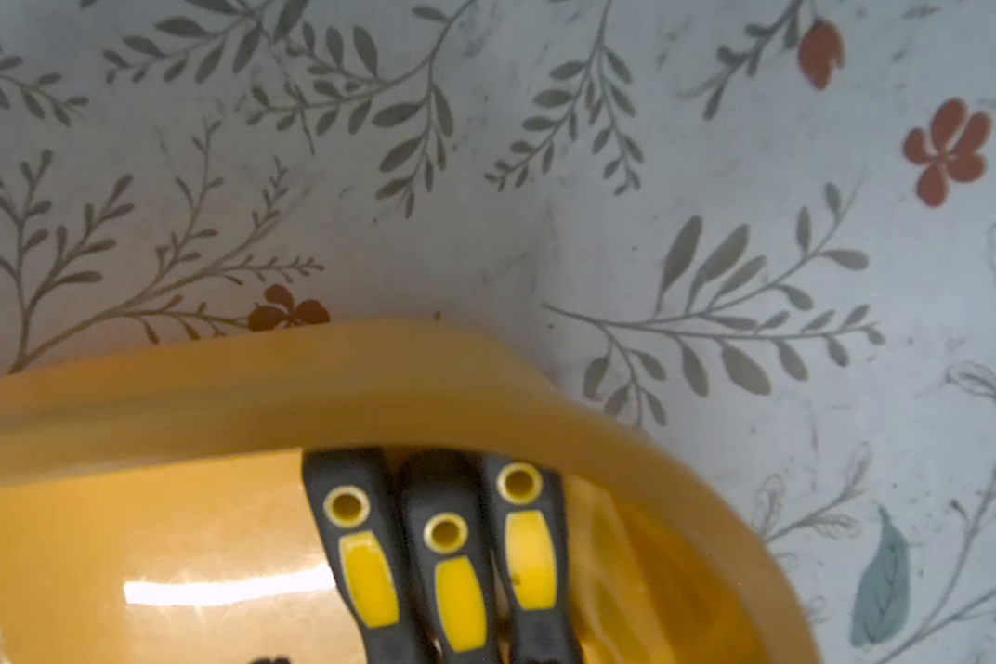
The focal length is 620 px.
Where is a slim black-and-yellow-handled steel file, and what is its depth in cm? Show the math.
Position in the image: (522, 489)
Opposite edges: (496, 568), (568, 560)
Apparent size = √((568 − 496)² + (568 − 560)²) = 72 px
Real size ≈ 1.4 cm
Distance from the camera = focal length × real size ÷ apparent size = 620 × 1.4 ÷ 72 = 12.1 cm
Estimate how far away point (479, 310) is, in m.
0.12
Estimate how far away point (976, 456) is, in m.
0.14
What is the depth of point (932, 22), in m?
0.11
